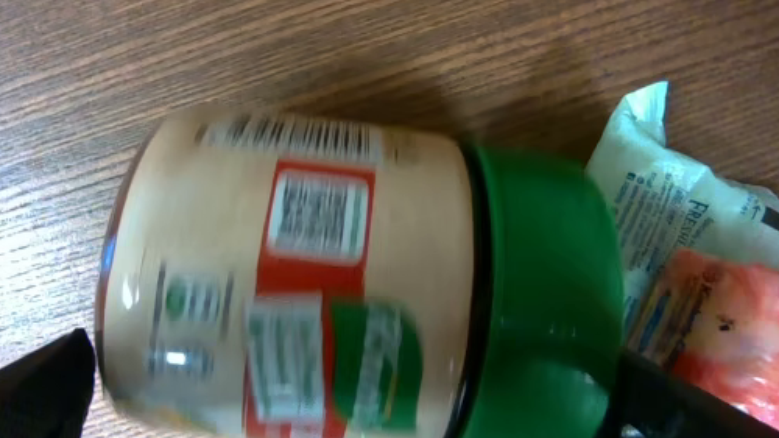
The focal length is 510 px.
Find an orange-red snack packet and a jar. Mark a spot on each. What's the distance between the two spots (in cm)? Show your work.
Orange-red snack packet: at (737, 328), depth ≈ 9.2 cm
Jar: at (360, 296), depth ≈ 7.5 cm
Offset in the image plane ≈ 7.1 cm
Depth offset = 9.2 - 7.5 = 1.7 cm
Total distance = sqrt(offset in the image plane^2 + depth offset^2) = sqrt(7.1^2 + 1.7^2) = 7.3 cm
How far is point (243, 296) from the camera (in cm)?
7.5
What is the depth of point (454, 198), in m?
0.082
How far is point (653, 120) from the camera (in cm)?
12.1
